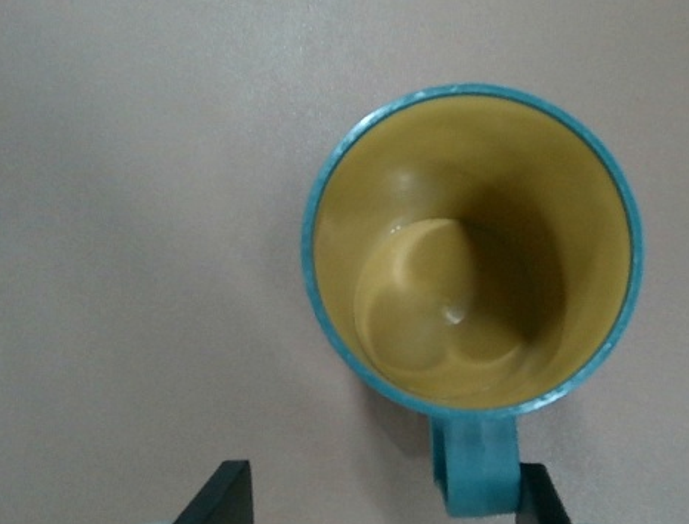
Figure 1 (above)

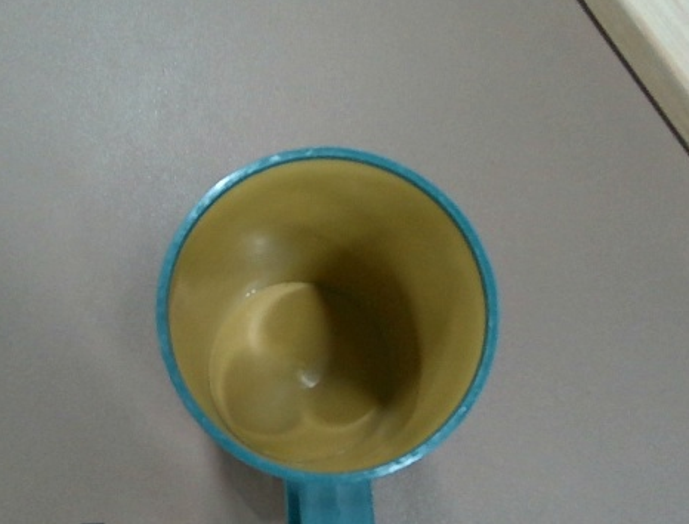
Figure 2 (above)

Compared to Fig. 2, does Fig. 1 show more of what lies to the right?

no

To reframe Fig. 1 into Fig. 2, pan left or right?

right

